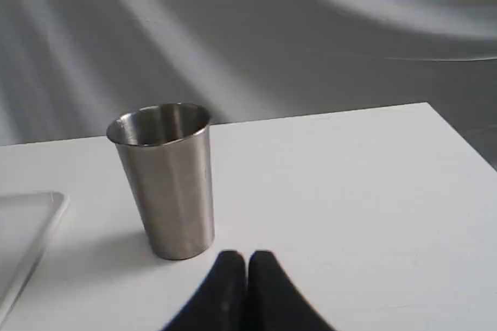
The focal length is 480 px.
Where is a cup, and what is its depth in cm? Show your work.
Position in the image: (167, 178)
Endpoints: (157, 105), (163, 258)
Size in the image = √((163 − 157)² + (258 − 105)²) = 153 px
Actual size ≈ 13.9 cm
Depth = focal length × actual size ÷ size in the image = 480 × 13.9 ÷ 153 = 43.6 cm
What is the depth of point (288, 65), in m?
0.975
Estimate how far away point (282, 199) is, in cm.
52.2
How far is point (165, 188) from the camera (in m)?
0.404
